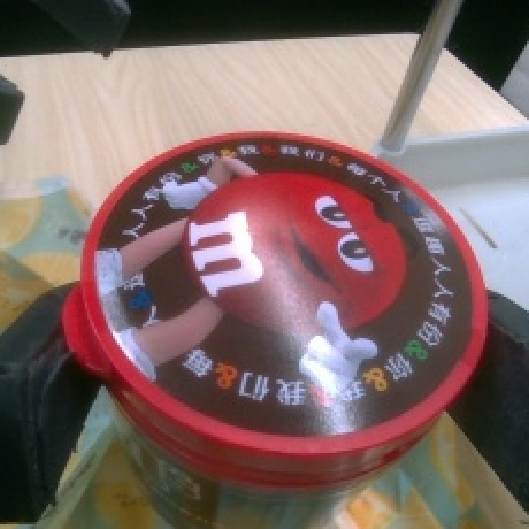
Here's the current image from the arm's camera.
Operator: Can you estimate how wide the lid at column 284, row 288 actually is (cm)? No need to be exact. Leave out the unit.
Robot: 5
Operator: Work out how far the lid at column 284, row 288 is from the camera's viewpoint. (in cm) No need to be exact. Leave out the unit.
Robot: 6
